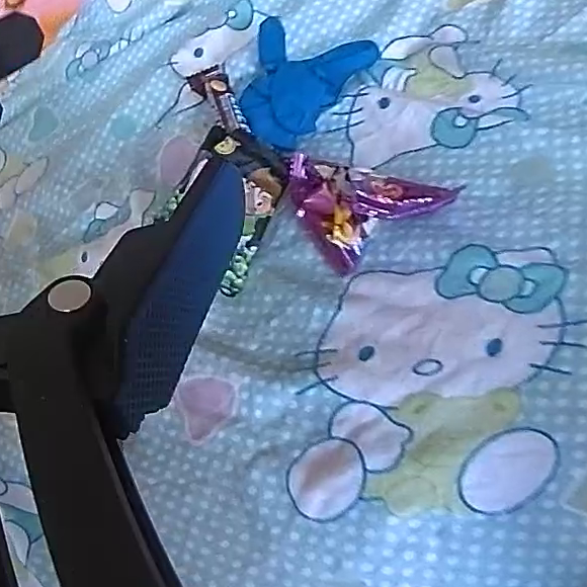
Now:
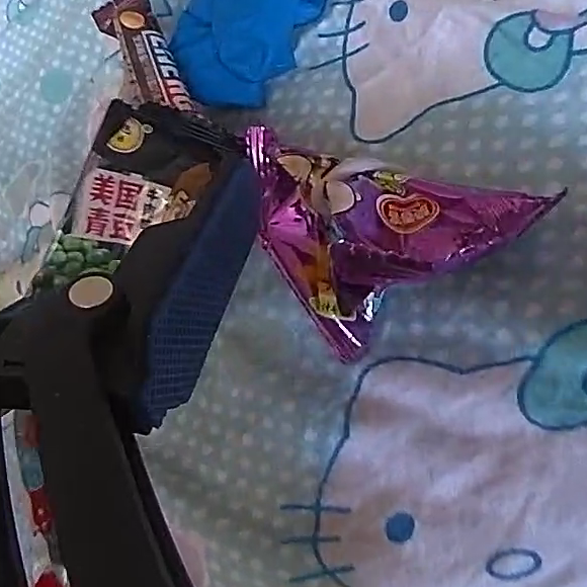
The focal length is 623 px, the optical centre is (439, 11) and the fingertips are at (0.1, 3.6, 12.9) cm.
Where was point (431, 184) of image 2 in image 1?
[399, 180]
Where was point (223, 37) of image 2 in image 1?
[278, 104]
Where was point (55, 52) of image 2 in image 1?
[120, 104]
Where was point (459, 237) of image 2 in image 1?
[412, 206]
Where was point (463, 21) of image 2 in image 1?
[420, 111]
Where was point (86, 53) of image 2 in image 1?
[150, 108]
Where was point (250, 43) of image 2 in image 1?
[294, 109]
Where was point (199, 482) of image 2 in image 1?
[237, 351]
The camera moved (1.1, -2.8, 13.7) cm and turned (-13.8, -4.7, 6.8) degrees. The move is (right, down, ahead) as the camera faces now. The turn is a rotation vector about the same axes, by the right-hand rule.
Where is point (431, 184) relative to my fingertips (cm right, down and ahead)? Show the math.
In image 1: (399, 180)
Lens distortion: small
Without the rotation = (399, 180) rotated by (13.8, 4.7, -6.8) degrees = (462, 27)
Shift in y = 27 - 184 = -157 px
Pixels from centre = 27 - 11 = 16 px
Depth = (focal length · move down - pixels from centre · move ahead) / shift = (623 · (-2.8) - 16 · 13.7) / (-157) = (-1744.4 - 219.2) / (-157) = -1963.6 / (-157) = 12.5 cm
Right of the camera = (x - centre x) · depth / focal length = (431 - 439) · 12.5 / 623 = -0.2 cm
Down from the camera = (y - centre y) · depth / focal length = (184 - 11) · 12.5 / 623 = 3.5 cm
From the fingertips = (right, down, depth) - fingertips = (-0.2, 3.5, 12.5) - (0.1, 3.6, 12.9) = (-0.3, -0.1, -0.4) cm
Would closing now pinch that exact spot? yes
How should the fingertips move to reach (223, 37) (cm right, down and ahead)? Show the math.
In image 1: (278, 104)
Lens distortion: small
Without the rotation = (278, 104) rotated by (13.8, 4.7, -6.8) degrees = (336, -32)
Shift in x = 336 - 223 = 113 px
Pixels from centre = 336 - 439 = -103 px
Depth = (focal length · move right - pixels from centre · move ahead) / shift = (623 · 1.1 - (-103) · 13.7) / 113 = (685.3 - (-1411.1)) / 113 = 2096.4 / 113 = 18.6 cm
Right of the camera ≈ -6.8 cm
Down from the camera ≈ 0.8 cm
From the fingertips = (right, down, depth) - fingertips = (-6.8, 0.8, 18.6) - (0.1, 3.6, 12.9) = (-6.9, -2.8, 5.7) cm
Would closing now pinch that exact spot? no
